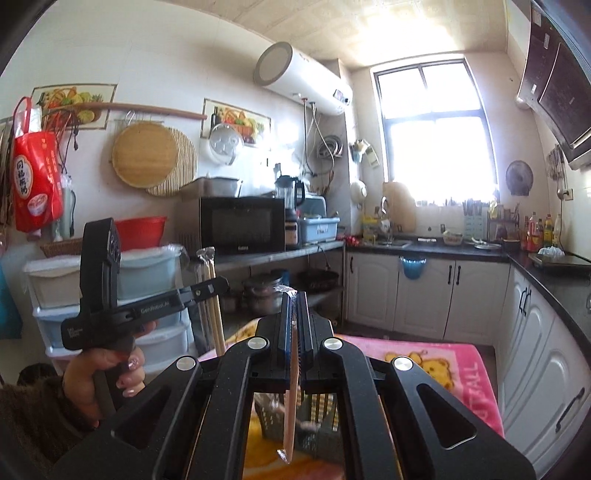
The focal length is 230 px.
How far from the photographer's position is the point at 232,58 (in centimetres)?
124.5

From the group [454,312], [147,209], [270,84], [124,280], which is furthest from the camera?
[270,84]

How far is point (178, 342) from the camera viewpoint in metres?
0.832

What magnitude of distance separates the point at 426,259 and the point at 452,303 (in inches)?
14.22

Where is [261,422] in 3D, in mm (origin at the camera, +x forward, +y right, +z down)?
(301, -56, 315)

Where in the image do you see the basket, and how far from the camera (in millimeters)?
(318,432), 241 millimeters

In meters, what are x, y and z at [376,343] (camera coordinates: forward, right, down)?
(0.633, 0.261, 0.318)

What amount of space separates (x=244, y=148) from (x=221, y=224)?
0.760 meters

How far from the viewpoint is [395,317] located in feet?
4.923

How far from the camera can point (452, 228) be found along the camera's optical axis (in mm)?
1594

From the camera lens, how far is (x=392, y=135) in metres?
1.993

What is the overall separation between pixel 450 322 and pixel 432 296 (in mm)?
244

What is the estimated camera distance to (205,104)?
117.1cm

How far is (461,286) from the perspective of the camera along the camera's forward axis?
45.43 inches

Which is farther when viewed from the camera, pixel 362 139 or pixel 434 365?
pixel 362 139

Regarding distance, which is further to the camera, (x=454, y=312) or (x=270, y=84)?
(x=270, y=84)

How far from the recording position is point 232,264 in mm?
966

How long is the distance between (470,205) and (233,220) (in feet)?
6.058
